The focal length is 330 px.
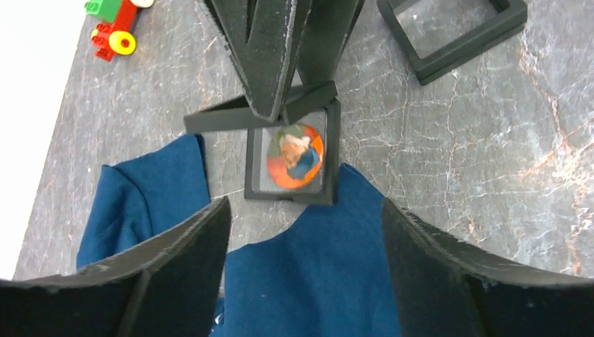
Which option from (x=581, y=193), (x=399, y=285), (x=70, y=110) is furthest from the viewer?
(x=70, y=110)

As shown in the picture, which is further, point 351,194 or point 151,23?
point 151,23

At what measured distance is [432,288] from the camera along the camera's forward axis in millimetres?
87

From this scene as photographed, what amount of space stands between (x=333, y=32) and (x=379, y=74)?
0.056 meters

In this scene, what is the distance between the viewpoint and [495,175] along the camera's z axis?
7.44 inches

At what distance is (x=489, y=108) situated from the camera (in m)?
0.197

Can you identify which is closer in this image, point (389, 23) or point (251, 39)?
point (251, 39)

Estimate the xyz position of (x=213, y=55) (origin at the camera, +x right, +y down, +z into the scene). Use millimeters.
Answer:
(-86, -116, 340)

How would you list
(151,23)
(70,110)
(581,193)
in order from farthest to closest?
(70,110), (151,23), (581,193)

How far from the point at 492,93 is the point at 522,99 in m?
0.016

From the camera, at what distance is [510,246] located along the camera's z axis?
17.9 centimetres

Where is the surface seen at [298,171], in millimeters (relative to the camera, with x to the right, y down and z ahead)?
(1, 2, 210)

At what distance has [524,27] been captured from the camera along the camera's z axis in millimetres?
195

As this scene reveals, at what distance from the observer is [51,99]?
1.664ft

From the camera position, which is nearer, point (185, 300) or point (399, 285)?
point (185, 300)

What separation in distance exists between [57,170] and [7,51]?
0.576ft

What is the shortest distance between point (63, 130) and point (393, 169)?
47.8cm

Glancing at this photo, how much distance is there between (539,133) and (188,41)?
1.121 ft

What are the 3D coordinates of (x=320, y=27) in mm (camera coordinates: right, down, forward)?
(15, -88, 204)

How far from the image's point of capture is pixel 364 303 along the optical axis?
20.9 cm

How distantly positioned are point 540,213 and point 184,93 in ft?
1.074

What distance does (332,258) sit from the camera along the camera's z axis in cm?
23.1

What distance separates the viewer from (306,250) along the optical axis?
0.241 meters
